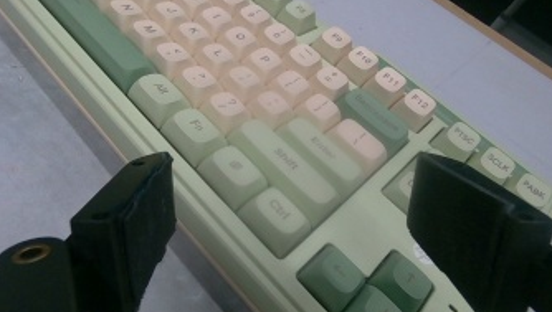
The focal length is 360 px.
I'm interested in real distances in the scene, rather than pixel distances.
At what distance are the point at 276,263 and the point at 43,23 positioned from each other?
150 mm

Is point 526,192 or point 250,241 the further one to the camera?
point 526,192

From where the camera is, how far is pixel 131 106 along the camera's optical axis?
0.147 m

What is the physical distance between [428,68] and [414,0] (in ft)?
0.401

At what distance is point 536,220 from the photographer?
0.066m

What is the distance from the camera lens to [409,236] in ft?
0.477

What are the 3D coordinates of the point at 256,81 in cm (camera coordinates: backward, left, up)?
(-16.7, 0.9, 3.4)

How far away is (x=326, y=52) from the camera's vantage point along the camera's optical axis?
0.199m

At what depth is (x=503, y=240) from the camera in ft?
0.224

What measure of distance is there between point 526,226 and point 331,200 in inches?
3.01

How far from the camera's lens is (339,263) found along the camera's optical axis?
0.404ft

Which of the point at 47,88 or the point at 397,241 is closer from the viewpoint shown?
the point at 397,241

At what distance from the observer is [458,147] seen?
0.570 feet

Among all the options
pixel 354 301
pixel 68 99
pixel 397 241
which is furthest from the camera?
pixel 68 99

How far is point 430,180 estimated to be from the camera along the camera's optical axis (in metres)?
0.088

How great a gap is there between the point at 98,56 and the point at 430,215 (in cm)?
14.6

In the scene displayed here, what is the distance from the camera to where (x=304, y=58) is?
184 mm

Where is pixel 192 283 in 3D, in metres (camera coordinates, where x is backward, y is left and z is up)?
(-0.131, 0.031, -0.047)

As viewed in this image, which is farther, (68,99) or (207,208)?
(68,99)

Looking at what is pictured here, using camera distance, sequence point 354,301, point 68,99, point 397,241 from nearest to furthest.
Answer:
point 354,301, point 397,241, point 68,99

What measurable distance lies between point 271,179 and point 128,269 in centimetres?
7.9

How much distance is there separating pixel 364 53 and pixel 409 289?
12.5 centimetres

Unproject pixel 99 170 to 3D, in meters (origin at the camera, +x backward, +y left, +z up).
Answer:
(-0.148, 0.074, -0.006)
